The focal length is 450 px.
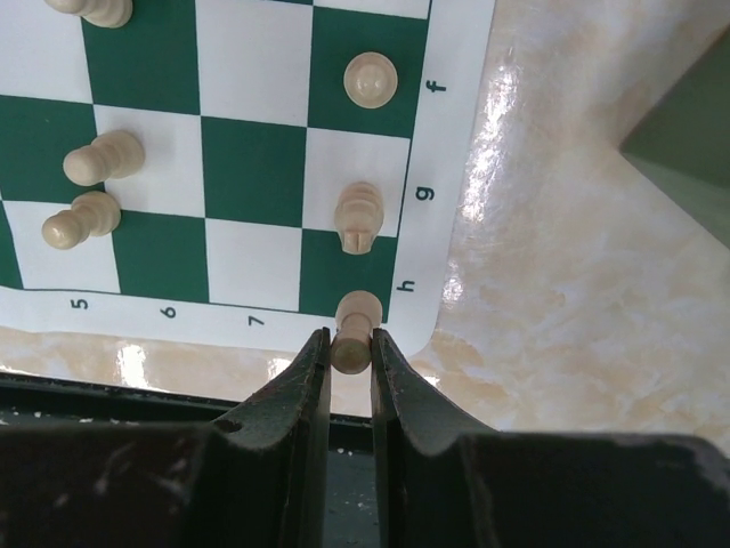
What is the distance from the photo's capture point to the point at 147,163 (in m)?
0.161

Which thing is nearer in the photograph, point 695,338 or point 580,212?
point 580,212

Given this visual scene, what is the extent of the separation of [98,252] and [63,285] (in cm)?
2.3

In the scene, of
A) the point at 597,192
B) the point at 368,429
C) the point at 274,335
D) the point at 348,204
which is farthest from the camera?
the point at 368,429

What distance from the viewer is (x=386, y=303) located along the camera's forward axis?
0.184 metres

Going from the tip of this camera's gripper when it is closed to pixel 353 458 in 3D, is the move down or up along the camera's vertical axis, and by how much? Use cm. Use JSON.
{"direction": "down", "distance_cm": 7.0}

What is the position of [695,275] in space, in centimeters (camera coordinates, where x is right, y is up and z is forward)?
(13.4, 0.1, 17.9)

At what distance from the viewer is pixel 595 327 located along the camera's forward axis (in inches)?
7.48

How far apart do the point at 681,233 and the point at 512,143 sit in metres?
0.078

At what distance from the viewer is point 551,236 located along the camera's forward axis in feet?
0.566

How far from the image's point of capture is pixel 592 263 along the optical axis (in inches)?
6.97

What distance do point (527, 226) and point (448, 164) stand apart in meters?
0.040

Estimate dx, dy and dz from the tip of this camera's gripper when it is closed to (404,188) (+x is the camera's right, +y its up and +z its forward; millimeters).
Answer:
(18, 53, 15)

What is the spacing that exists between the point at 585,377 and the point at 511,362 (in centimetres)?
3.6

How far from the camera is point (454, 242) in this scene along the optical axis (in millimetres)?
174

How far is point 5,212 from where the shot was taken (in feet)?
0.552

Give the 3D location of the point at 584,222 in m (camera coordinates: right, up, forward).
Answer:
(0.084, 0.021, 0.170)

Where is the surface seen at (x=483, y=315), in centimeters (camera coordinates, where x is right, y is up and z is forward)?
(5.0, -1.6, 18.8)

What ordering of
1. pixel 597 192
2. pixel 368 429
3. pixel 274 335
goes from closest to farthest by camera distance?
pixel 597 192 → pixel 274 335 → pixel 368 429

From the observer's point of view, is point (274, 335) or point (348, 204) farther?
point (274, 335)

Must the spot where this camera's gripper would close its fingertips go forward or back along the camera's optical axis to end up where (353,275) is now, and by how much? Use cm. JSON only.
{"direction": "forward", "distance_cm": 3.0}

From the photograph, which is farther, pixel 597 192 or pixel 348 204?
pixel 597 192

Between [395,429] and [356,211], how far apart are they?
3.01 inches

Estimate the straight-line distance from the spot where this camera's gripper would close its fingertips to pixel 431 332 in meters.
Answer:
0.053

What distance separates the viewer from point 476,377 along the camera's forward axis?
0.663 ft

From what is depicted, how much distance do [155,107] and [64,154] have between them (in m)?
0.039

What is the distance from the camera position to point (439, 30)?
142 millimetres
